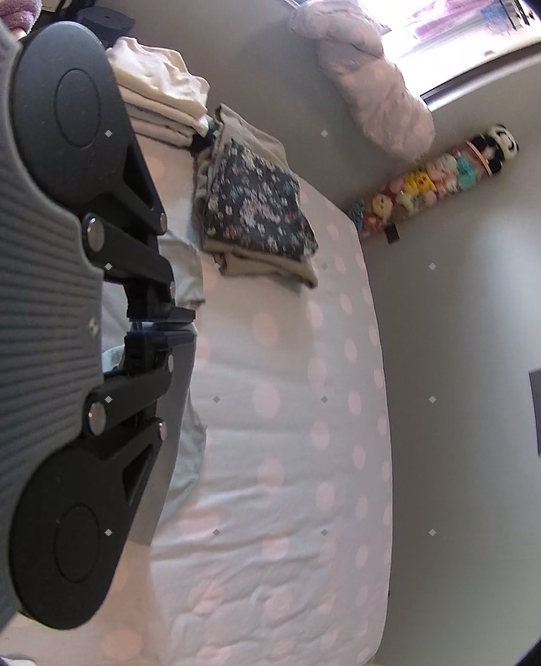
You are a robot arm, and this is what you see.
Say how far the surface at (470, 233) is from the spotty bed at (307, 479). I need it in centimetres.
~163.3 cm
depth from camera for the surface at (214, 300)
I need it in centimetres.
~58.4 cm
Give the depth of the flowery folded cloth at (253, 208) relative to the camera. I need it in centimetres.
~61.5 cm
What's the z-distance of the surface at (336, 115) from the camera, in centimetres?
~137.3 cm
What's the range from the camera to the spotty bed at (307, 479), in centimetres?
~60.4 cm
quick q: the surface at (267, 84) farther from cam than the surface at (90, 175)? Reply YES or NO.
YES
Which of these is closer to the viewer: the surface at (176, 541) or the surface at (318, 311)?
the surface at (176, 541)
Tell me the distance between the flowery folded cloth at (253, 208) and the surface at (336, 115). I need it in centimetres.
~124.7 cm
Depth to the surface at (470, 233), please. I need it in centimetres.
~143.4 cm
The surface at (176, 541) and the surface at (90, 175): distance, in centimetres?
~49.9 cm
